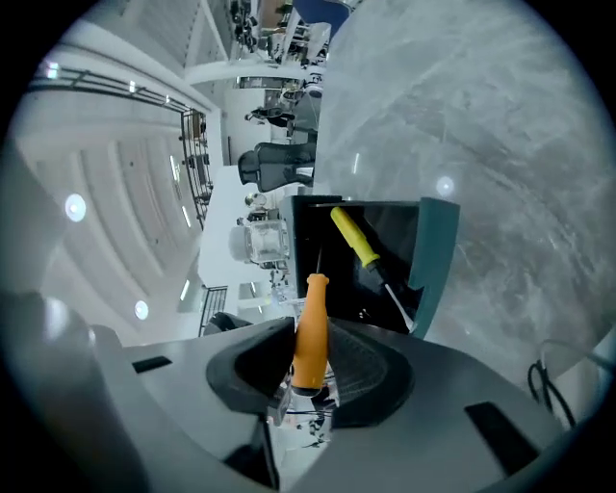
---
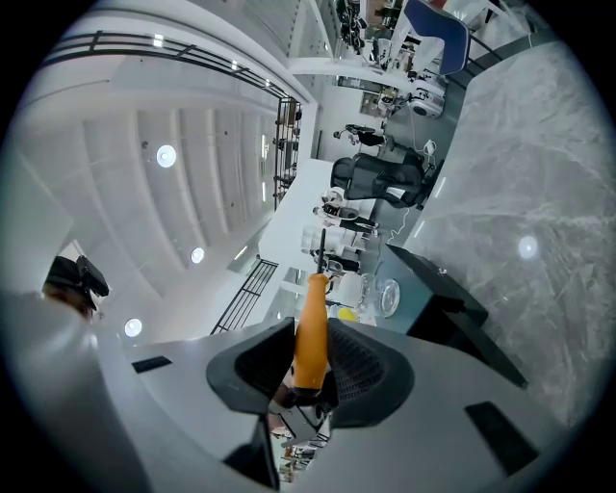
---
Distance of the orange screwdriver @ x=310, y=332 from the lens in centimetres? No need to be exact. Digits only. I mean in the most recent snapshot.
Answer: 10
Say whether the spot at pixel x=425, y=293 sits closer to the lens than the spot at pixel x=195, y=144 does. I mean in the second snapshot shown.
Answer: yes
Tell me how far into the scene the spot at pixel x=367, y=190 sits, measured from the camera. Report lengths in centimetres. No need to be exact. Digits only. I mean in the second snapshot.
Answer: 128
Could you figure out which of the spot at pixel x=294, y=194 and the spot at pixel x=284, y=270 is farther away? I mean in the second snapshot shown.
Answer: spot at pixel x=284, y=270
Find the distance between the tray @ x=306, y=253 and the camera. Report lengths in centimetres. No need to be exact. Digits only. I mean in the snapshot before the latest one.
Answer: 20
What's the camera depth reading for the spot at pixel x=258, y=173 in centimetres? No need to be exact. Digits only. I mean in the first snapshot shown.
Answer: 114
